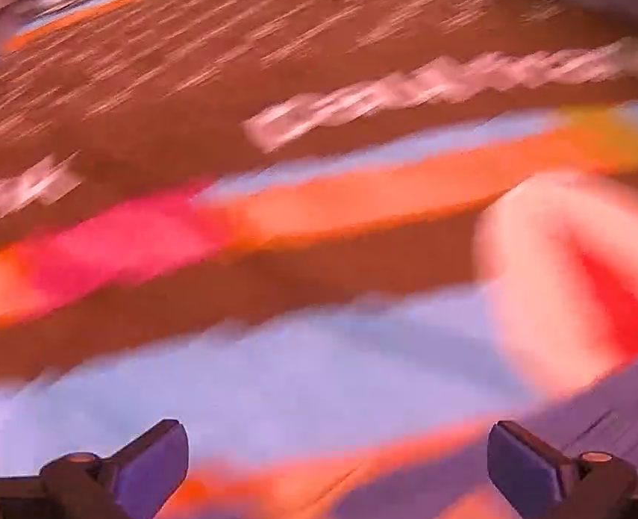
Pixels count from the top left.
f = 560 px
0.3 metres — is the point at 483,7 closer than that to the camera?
No

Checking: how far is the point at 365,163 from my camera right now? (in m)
Roughly 0.360 metres.

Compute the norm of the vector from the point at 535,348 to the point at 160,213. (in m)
About 0.249 metres apart.

